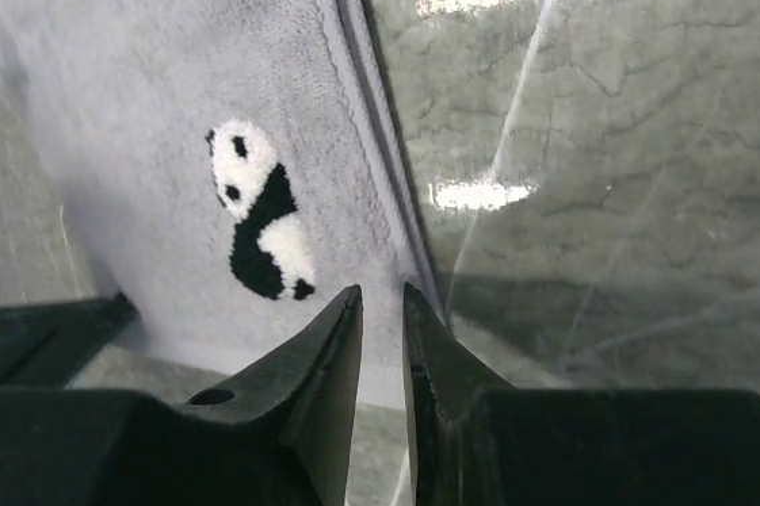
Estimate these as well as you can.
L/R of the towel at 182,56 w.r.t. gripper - left
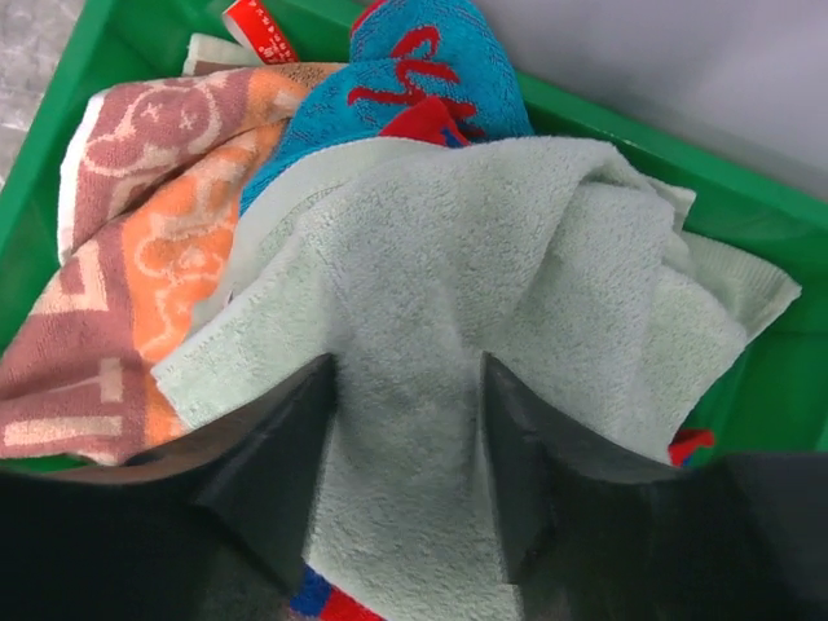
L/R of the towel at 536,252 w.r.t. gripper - right
